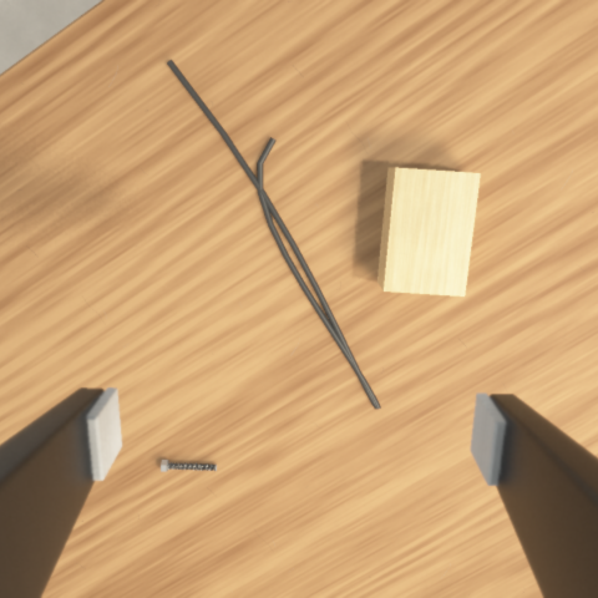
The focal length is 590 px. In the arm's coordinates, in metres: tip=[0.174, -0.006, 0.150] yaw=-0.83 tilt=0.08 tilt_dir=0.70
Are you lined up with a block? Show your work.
Block: pixel (427, 231)
Going straight down, the gripper lands at: (298, 259)
Gap right in the image: about 0.075 m
Gap up in the image: about 0.022 m
Image right, in the arm's axes = (cos(yaw), sin(yaw)) = (cos(-0.83), sin(-0.83)) = (0.675, -0.738)
Image up, in the arm's axes = (-sin(yaw), cos(yaw)) = (0.738, 0.675)
Move = gap right * image right + gap up * image up = 0.075 * (0.675, -0.738) + 0.022 * (0.738, 0.675) = (0.067, -0.040) m
New position = tip + move = (0.174, -0.006) + (0.067, -0.040) = (0.241, -0.046) m
Distance to move = sqrt(0.067^2 + (-0.040)^2) = 0.078 m
Lined up (within 0.02 m)? 0.078 >= 0.02, so no
